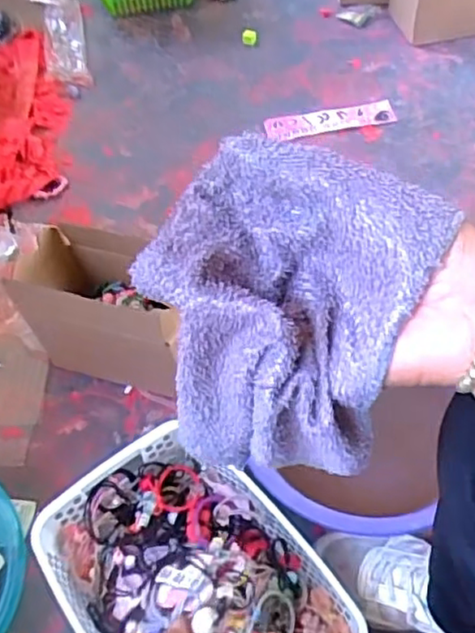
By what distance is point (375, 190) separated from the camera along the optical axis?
0.795 feet

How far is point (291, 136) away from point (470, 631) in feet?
2.761

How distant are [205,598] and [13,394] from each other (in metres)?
0.470

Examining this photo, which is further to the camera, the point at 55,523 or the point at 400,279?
the point at 55,523

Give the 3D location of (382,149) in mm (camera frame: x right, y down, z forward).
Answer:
(252, -290, 1070)

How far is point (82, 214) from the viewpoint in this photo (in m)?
1.068

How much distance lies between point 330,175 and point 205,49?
118.1cm

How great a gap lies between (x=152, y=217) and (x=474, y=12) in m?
0.863

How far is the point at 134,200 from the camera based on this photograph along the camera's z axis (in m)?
1.059

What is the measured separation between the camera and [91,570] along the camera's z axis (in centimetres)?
67.6

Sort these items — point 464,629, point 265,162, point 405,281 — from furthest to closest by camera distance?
point 464,629
point 265,162
point 405,281

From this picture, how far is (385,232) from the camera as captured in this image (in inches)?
9.40

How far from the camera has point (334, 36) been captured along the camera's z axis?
50.90 inches

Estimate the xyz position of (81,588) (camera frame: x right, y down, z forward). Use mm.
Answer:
(-150, 265, 666)

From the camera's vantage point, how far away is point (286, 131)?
113.6 centimetres

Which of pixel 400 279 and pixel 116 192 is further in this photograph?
pixel 116 192

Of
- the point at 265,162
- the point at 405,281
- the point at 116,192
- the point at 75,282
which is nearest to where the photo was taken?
the point at 405,281

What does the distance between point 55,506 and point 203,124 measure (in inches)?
28.77

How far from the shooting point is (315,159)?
0.255m

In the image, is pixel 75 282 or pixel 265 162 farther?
pixel 75 282

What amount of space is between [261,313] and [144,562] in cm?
47.9

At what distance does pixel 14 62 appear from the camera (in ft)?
4.292

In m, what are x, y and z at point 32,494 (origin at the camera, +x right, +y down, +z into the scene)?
(-0.233, 0.203, 0.782)
